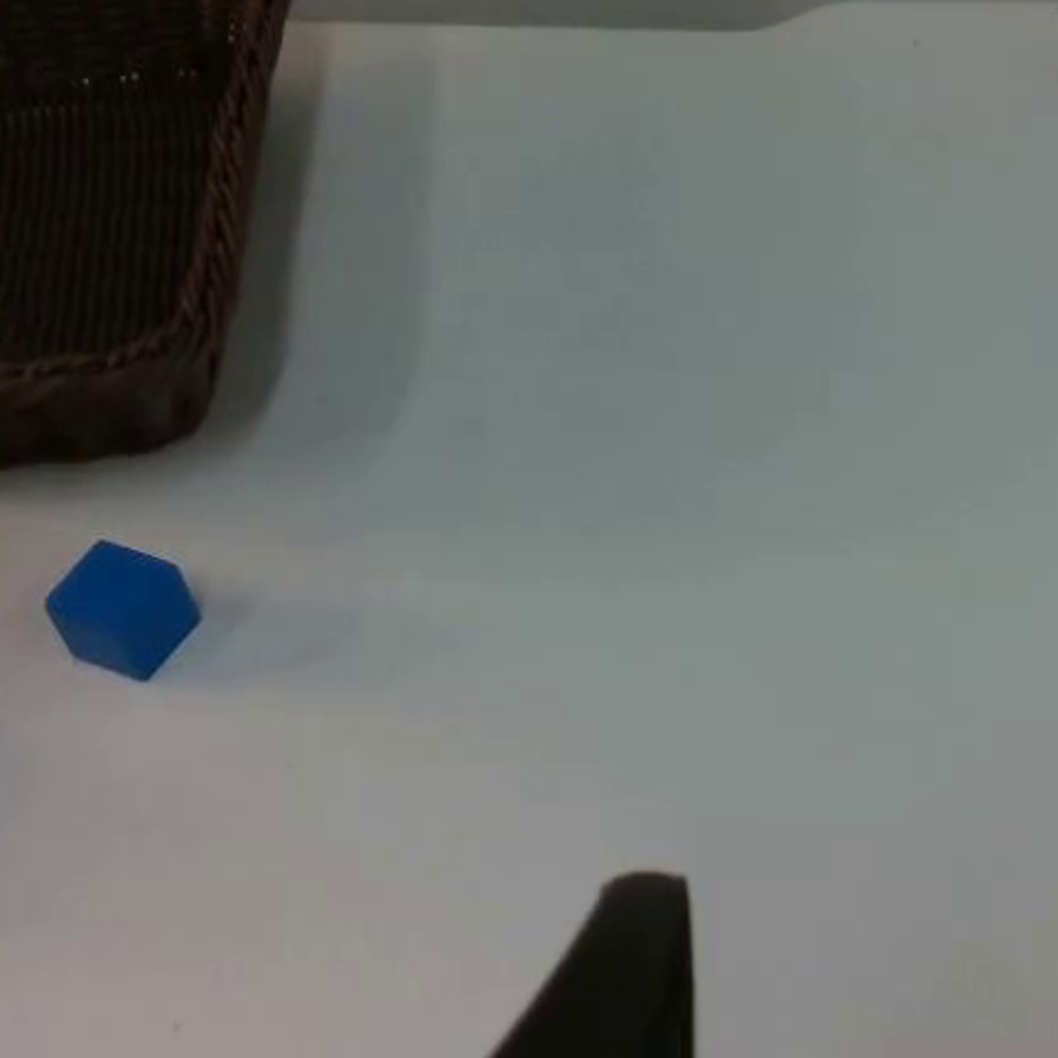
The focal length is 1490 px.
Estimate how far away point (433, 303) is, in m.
0.59
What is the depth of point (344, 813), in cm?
44.5
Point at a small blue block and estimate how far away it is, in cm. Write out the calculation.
Position in the image: (123, 607)
Opposite edges: (76, 658), (172, 563)
Size in pixels = √((172 − 76)² + (658 − 563)²) = 135 px
Physical size ≈ 4.4 cm
Distance from the camera = focal length × physical size / size in pixels = 1490 × 4.4 / 135 = 48.6 cm
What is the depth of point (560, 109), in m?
0.68
